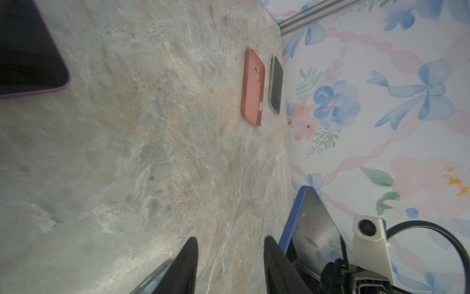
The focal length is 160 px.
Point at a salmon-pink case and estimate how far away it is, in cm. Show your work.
Location: (253, 81)
Edge pixels: (250, 124), (256, 54)
Size in the image = sqrt((256 - 250)^2 + (124 - 54)^2) = 70 px
Physical size ≈ 15.6 cm
Depth = focal length * physical size / size in the image = 160 * 15.6 / 70 = 35.7 cm
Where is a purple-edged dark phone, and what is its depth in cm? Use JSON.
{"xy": [36, 65], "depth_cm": 10.7}
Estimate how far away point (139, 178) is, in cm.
16.5
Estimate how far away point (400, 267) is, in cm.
52.7
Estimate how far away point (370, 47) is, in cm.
48.7
